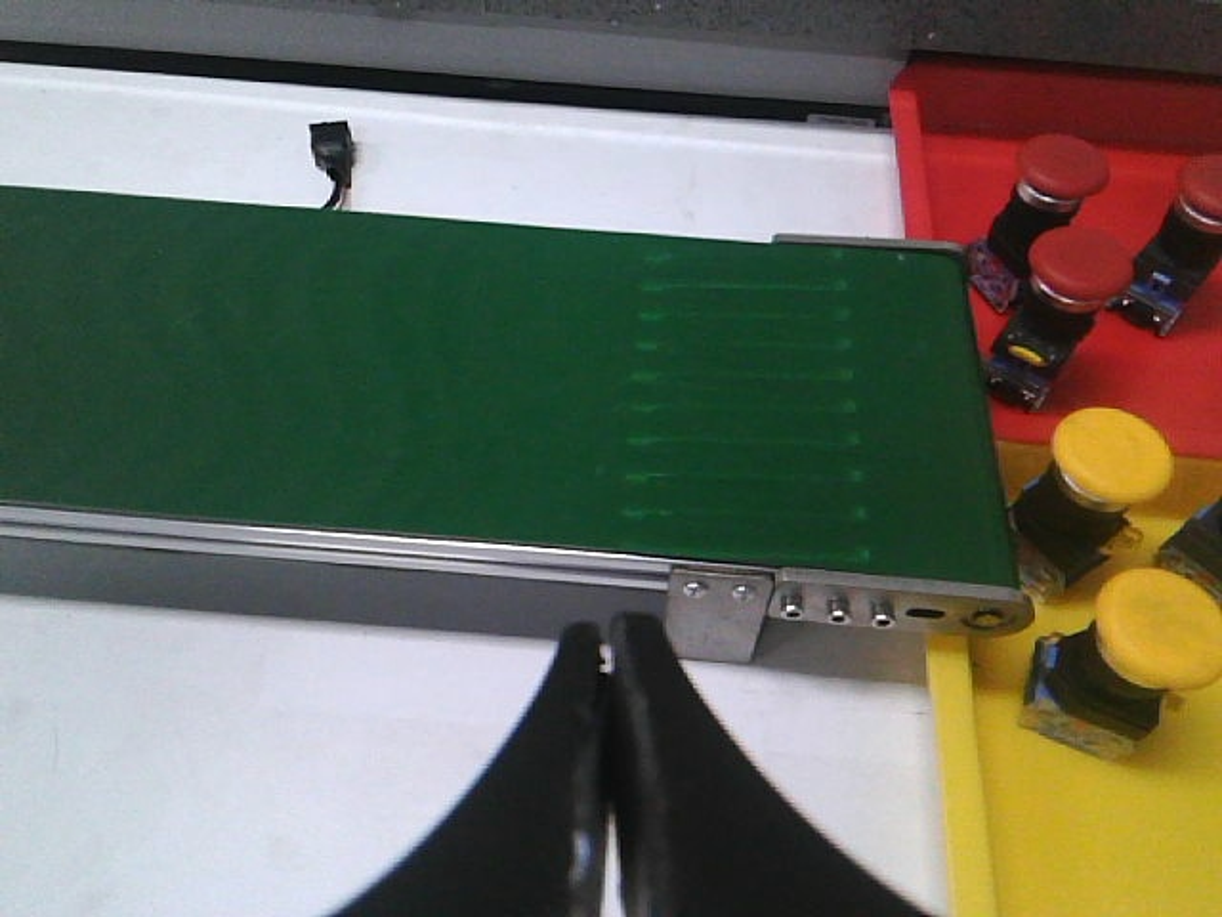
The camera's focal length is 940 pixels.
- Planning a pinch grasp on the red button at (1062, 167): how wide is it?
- approx. 3.6 centimetres
